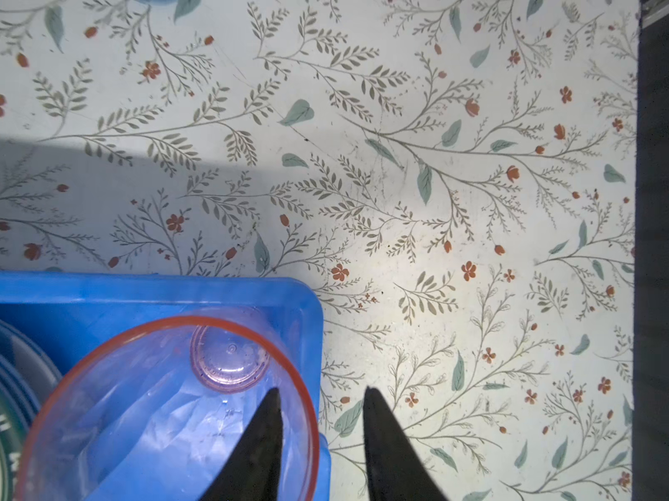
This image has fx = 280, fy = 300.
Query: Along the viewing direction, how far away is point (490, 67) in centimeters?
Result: Around 28.5 cm.
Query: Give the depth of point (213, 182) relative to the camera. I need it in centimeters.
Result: Around 22.3 cm.
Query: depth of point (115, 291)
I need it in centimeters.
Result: Around 12.2 cm.
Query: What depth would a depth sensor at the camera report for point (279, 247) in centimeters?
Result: Around 23.5 cm.
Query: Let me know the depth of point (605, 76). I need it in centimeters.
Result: Around 31.9 cm.
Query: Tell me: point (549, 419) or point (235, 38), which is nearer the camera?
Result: Point (235, 38).
